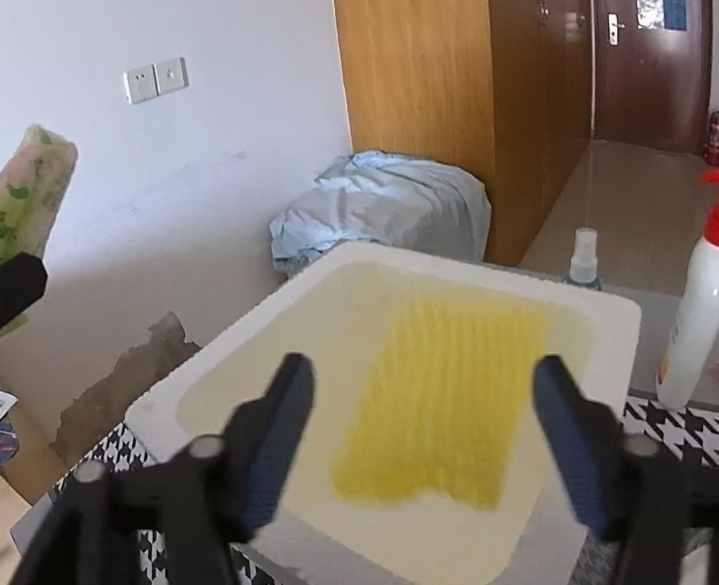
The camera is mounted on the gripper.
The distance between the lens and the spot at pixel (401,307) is 9.6 inches.
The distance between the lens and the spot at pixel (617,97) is 110.4 inches.
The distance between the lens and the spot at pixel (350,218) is 48.8 inches.
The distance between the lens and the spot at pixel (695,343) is 9.4 inches.
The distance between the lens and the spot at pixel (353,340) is 10.0 inches.
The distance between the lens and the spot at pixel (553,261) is 70.1 inches.
